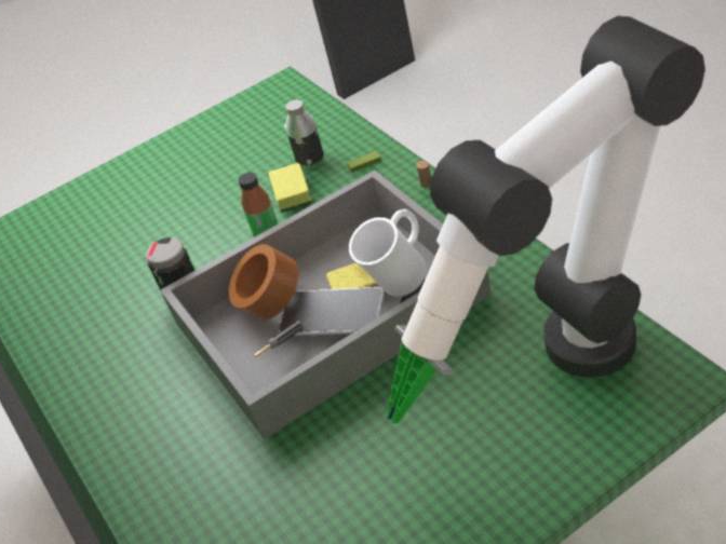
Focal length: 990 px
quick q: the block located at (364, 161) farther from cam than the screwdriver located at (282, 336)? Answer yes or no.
Yes.
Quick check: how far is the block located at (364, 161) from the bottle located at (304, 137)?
Approx. 12 centimetres.
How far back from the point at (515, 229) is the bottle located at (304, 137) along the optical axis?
Approx. 66 centimetres.
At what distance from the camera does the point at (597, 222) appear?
Approx. 121 centimetres.
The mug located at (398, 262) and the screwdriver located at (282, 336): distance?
Approx. 20 centimetres.
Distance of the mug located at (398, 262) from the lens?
Approx. 139 centimetres.
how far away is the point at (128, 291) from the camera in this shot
Approx. 166 centimetres.
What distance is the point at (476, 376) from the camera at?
Approx. 137 centimetres.
